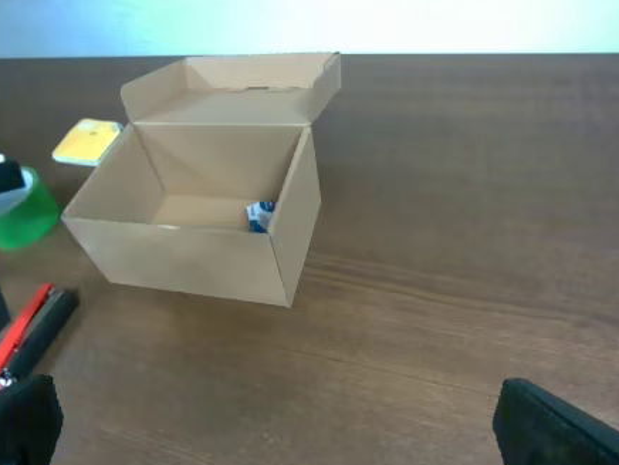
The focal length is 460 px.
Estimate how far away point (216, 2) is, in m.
0.720
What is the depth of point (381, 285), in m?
0.412
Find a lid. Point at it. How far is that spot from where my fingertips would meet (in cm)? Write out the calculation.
Where the fingertips would meet: at (277, 398), depth ≈ 9.5 cm
Lid: at (261, 88), depth ≈ 54.9 cm
Forward = object depth − fingertip depth = 54.9 − 9.5 = 45.4 cm
Right of the fingertips ≈ -1.9 cm
Down from the fingertips ≈ -20.1 cm
Distance = √(forward² + right² + down²) = √(45.4² + (-1.9)² + (-20.1)²) = 49.7 cm
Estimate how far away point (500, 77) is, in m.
0.592
